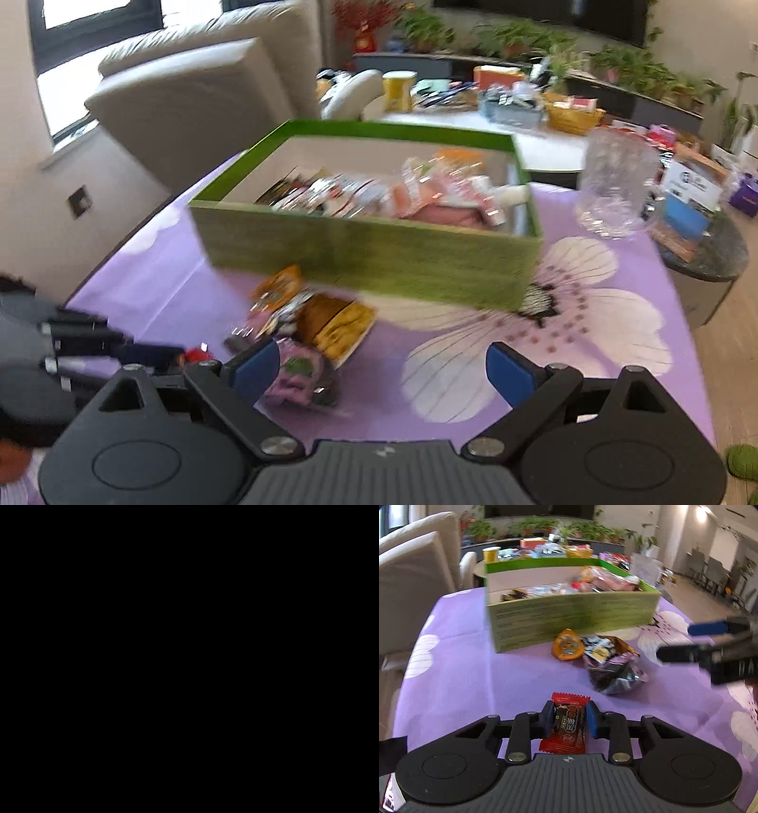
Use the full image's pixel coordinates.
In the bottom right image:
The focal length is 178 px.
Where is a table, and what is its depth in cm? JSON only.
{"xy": [462, 671], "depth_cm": 18.5}
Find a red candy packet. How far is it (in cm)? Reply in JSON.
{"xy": [566, 725], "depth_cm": 13.7}
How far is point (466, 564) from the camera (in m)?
0.632
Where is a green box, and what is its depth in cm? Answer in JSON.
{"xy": [573, 616], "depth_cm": 22.8}
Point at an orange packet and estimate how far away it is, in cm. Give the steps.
Position in the image: (567, 646)
Opposite edges: (555, 657), (579, 636)
Size in the image = sqrt((579 - 555)^2 + (657 - 636)^2) = 32 px
Actual size ≈ 4.0 cm
Depth = focal length * actual size / size in the image = 178 * 4.0 / 32 = 22.2 cm
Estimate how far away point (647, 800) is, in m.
0.037
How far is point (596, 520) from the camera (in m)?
2.023
